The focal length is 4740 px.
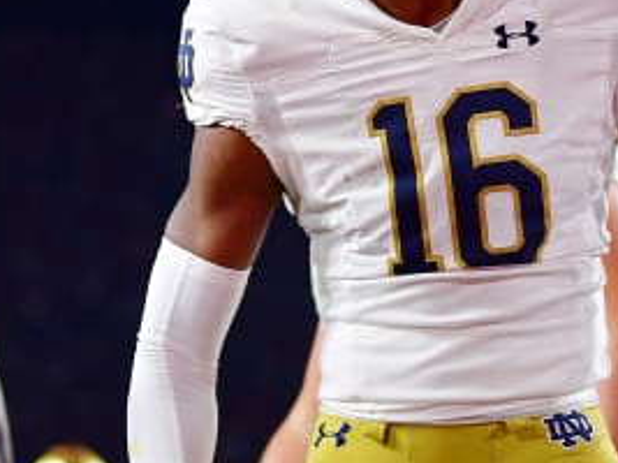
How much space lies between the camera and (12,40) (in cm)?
3526

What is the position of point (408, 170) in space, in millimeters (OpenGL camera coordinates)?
(106, 65, -5037)

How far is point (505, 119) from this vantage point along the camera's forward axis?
198 inches

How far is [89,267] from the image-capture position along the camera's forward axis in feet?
110

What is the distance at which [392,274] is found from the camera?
5.08 meters

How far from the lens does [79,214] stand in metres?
34.0

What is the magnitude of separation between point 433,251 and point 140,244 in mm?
28775

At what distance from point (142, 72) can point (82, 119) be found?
77 cm

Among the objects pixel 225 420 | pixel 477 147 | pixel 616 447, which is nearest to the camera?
pixel 477 147

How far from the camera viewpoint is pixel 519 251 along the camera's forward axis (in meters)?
5.01

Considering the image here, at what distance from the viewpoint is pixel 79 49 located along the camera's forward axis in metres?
35.3

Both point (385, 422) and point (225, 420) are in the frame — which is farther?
point (225, 420)

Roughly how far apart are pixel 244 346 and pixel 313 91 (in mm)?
27631

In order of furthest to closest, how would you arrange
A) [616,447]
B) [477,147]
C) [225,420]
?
1. [225,420]
2. [616,447]
3. [477,147]

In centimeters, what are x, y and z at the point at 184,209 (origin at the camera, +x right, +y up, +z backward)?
(-14, 2, -533)

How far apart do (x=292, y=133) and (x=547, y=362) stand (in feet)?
1.28

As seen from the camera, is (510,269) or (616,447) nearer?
(510,269)

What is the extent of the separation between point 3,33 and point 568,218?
30.4 m

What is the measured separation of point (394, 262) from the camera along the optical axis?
5.07 meters

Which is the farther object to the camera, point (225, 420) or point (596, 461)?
point (225, 420)

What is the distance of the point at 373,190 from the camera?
5.08m

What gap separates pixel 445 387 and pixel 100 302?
28.3 m

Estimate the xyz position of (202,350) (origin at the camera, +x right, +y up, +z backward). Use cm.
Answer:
(-12, -13, -530)
